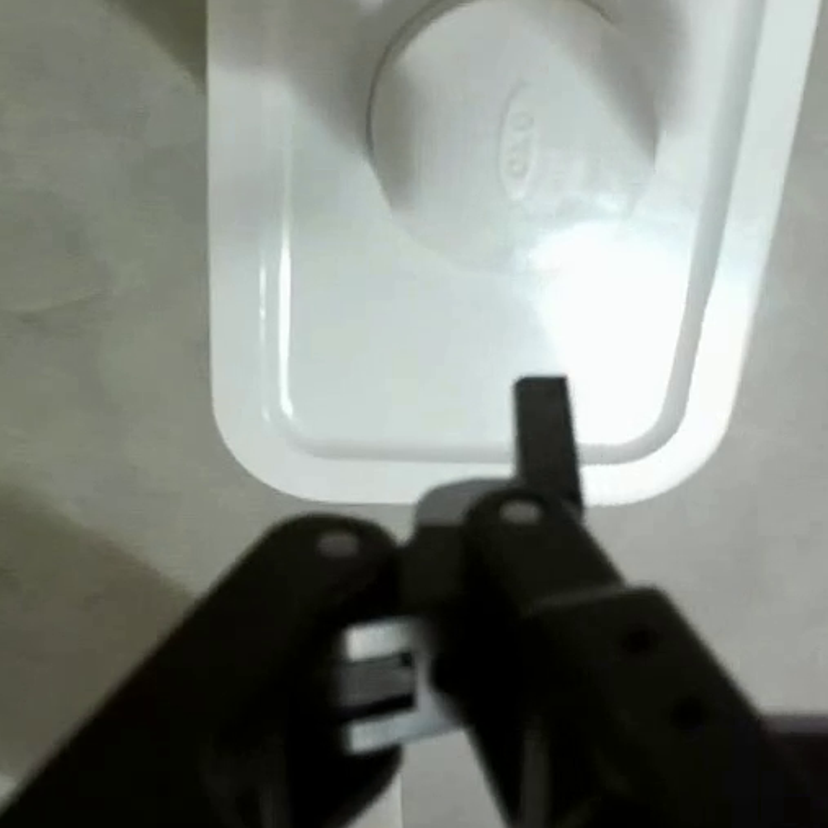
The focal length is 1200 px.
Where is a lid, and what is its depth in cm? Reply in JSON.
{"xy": [423, 369], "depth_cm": 23.9}
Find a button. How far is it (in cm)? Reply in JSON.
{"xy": [513, 124], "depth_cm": 21.8}
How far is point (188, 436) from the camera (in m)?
0.418
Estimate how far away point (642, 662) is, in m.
0.094
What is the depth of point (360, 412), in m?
0.241
